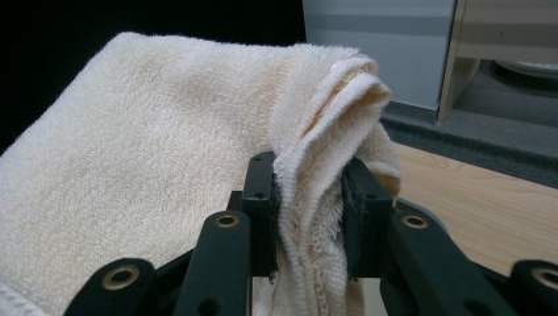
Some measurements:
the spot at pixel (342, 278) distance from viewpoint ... 0.080 meters
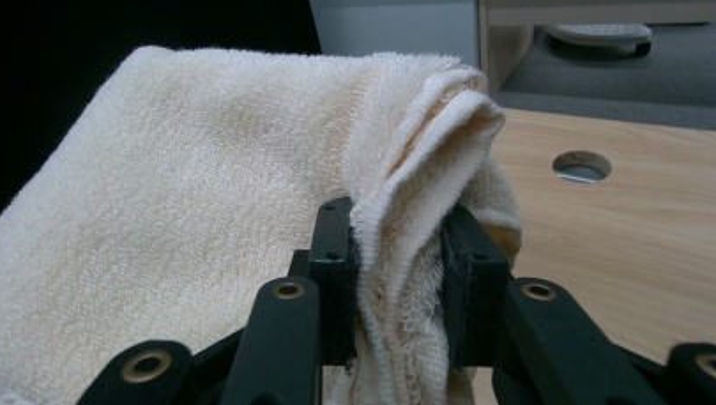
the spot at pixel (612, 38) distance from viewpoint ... 1.534 meters
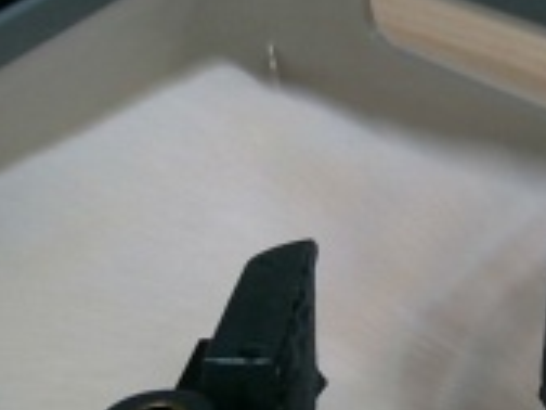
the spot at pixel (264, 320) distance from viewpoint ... 0.079 meters
